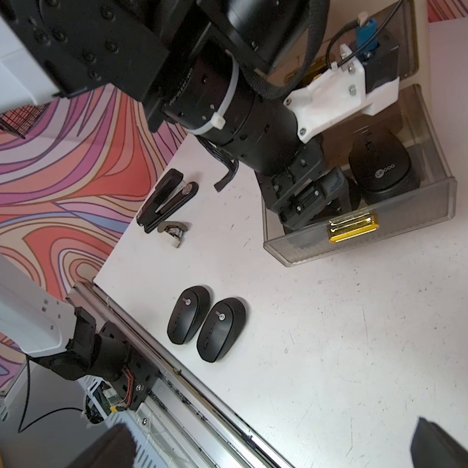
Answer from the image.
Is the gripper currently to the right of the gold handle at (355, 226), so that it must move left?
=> no
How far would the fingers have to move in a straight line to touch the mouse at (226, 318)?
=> approx. 36.4 cm
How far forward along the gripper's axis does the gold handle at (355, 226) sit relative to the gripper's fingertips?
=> approx. 24.8 cm
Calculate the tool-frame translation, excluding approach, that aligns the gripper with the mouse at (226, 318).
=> left: 7.8 cm, then down: 17.6 cm
